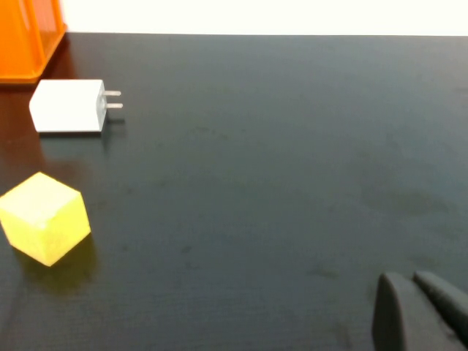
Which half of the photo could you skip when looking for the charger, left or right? right
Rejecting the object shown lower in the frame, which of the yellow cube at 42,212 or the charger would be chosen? the charger
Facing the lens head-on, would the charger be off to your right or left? right
